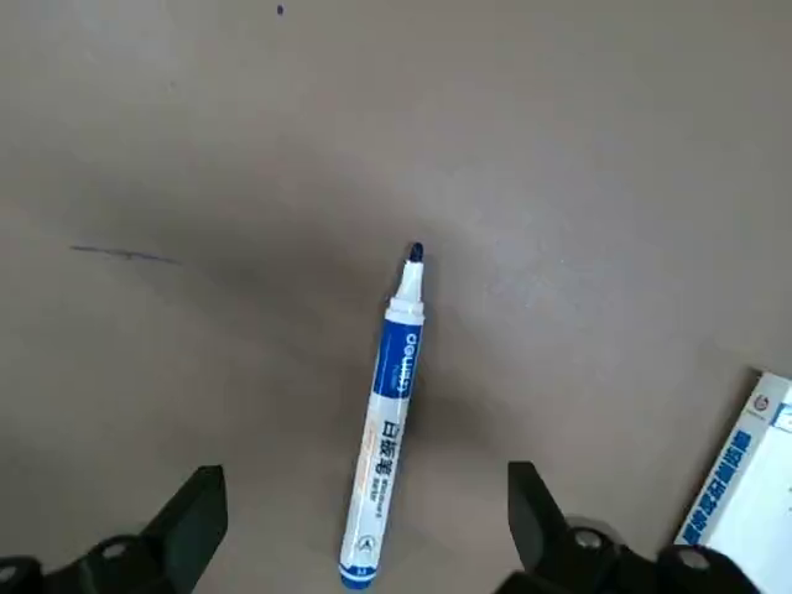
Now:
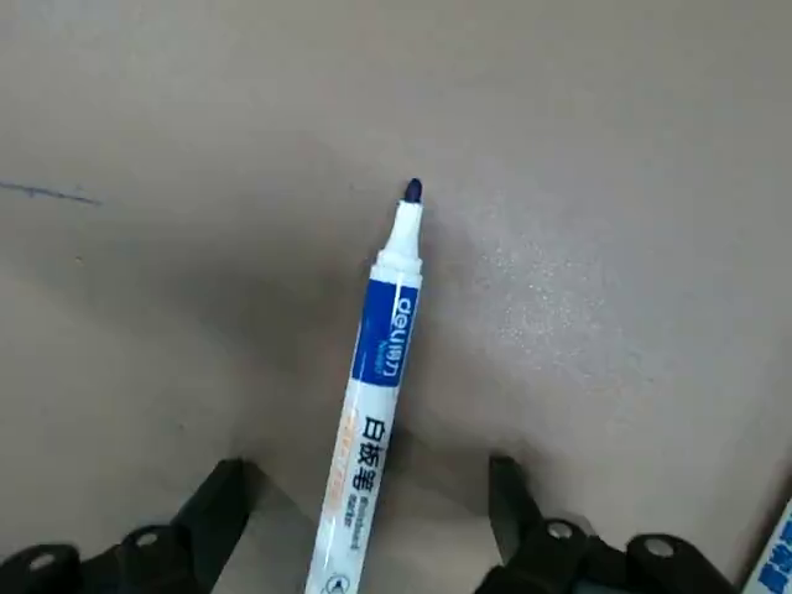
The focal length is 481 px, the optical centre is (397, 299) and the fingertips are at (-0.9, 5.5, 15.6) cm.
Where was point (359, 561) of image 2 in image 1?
[382, 524]
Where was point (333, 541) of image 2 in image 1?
[362, 511]
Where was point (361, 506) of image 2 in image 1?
[383, 486]
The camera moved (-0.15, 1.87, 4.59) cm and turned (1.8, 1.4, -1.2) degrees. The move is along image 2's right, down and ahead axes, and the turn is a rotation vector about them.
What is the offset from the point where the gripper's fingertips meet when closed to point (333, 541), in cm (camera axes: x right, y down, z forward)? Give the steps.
In image 1: (362, 511)
Lens distortion: small
Without the rotation = (362, 511) rotated by (-1.8, -1.4, 1.2) degrees = (345, 529)
Disparity in x = 345 − 333 = 12 px
Pixels from centre = 345 − 397 = -52 px
Depth = (focal length × move right − pixels from centre × move ahead) ÷ disparity = (481 × (-0.15) − (-52) × 4.59) ÷ 12 = (-72.15 − (-238.68)) ÷ 12 = 166.53 ÷ 12 = 13.9 cm
Right of the camera = (x − centre x) × depth ÷ focal length = (333 − 397) × 13.9 ÷ 481 = -1.8 cm
Down from the camera = (y − centre y) × depth ÷ focal length = (541 − 299) × 13.9 ÷ 481 = 7.0 cm
From the fingertips = (right, down, depth) − fingertips = (-1.8, 7.0, 13.9) − (-0.9, 5.5, 15.6) = (-0.9, 1.5, -1.7) cm
Is that point where the fingertips would close? maybe
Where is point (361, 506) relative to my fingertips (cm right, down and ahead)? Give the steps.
In image 1: (383, 486)
Lens distortion: small
Without the rotation = (383, 486) rotated by (-1.8, -1.4, 1.2) degrees = (367, 503)
Disparity in x = 367 − 361 = 6 px, too small to triangulate
Depth ≈ 13.6 cm
Right of the camera = (x − centre x) × depth ÷ focal length = (361 − 397) × 13.6 ÷ 481 = -1.0 cm
Down from the camera = (y − centre y) × depth ÷ focal length = (506 − 299) × 13.6 ÷ 481 = 5.9 cm
From the fingertips = (right, down, depth) − fingertips = (-1.0, 5.9, 13.6) − (-0.9, 5.5, 15.6) = (-0.1, 0.4, -2.0) cm
Is that point where the fingertips would close? yes
